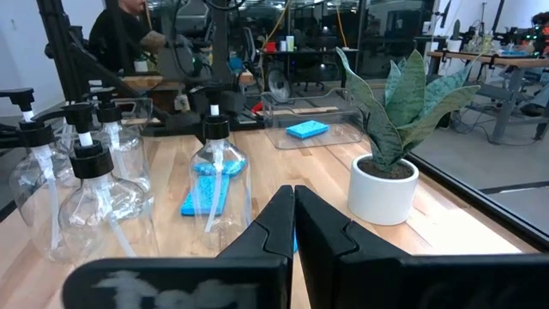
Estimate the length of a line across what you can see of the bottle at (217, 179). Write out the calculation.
True span ~ 7.4 cm
Edge pixels: (190, 179), (250, 179)
Apparent span = 250 - 190 = 60 px
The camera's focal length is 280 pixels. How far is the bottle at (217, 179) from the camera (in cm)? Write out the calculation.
Depth = focal length * true span / apparent span = 280 * 7.4 / 60 = 34.5 cm
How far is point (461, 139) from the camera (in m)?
2.967
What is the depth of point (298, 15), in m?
4.002
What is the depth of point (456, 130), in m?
3.186
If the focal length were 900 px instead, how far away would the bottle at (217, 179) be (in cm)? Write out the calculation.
Depth = focal length * true span / apparent span = 900 * 7.4 / 60 = 111.0 cm
